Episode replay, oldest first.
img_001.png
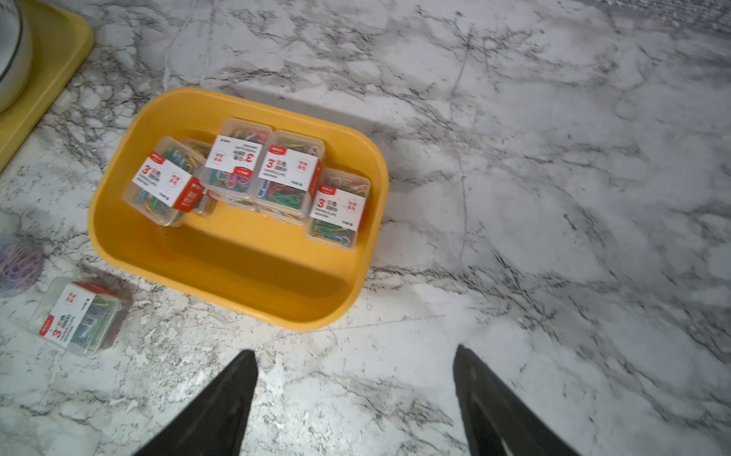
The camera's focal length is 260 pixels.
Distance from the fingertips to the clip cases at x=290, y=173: 17.6cm.
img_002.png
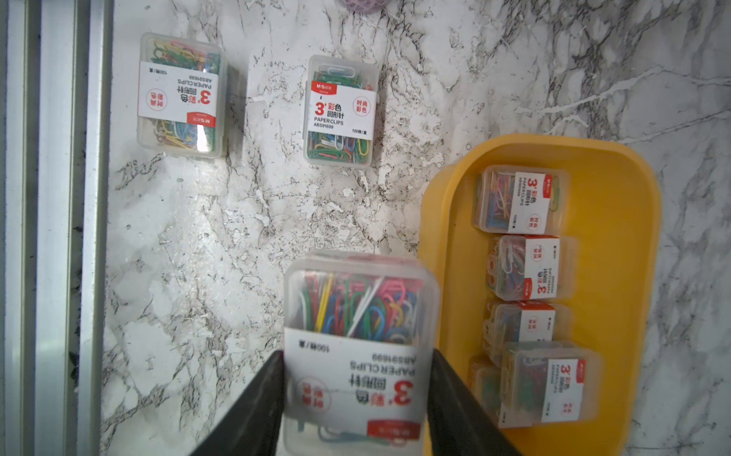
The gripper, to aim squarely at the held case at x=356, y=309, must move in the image up.
